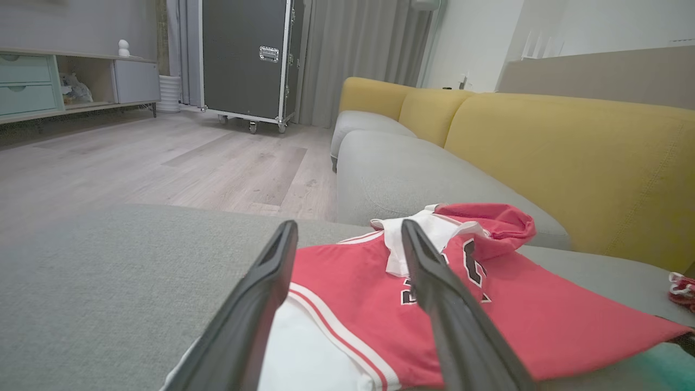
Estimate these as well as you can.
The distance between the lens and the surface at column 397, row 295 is 23.8 cm.
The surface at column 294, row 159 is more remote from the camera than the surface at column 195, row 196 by 76.2 cm.
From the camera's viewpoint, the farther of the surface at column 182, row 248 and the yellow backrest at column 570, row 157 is the yellow backrest at column 570, row 157.
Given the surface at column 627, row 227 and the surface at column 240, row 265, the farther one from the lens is the surface at column 627, row 227.
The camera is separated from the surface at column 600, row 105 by 72.9 cm.
